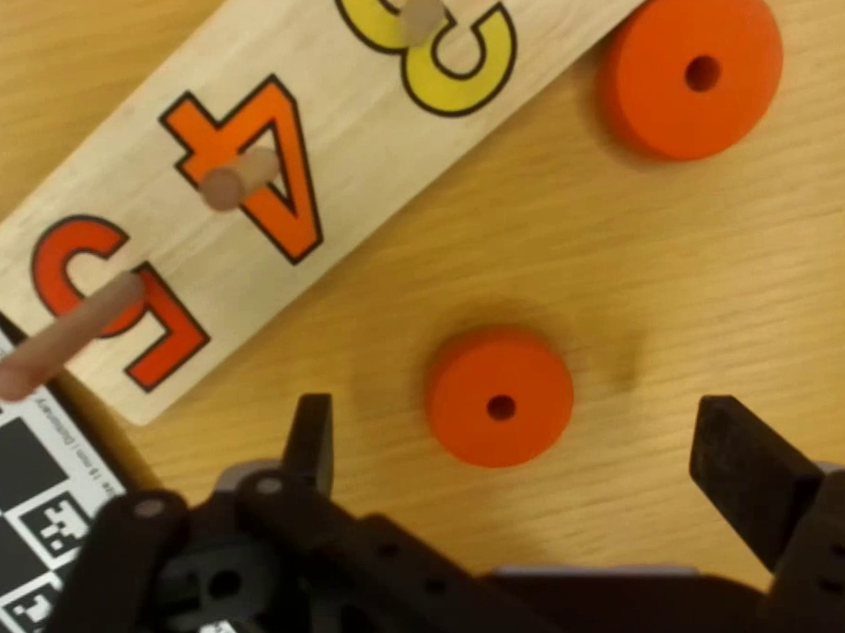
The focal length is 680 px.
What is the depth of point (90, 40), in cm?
14.3
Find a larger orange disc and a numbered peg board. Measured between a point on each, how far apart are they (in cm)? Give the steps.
Larger orange disc: pixel (672, 100), depth ≈ 14.3 cm
Numbered peg board: pixel (366, 174), depth ≈ 14.3 cm
Gap in the image plane ≈ 6.6 cm
Depth gap = 14.3 − 14.3 = 0.0 cm
Straight-line distance = √(gap in the image plane² + depth gap²) = √(6.6² + 0.0²) = 6.6 cm
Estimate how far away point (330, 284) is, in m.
0.163
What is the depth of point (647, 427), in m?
0.182
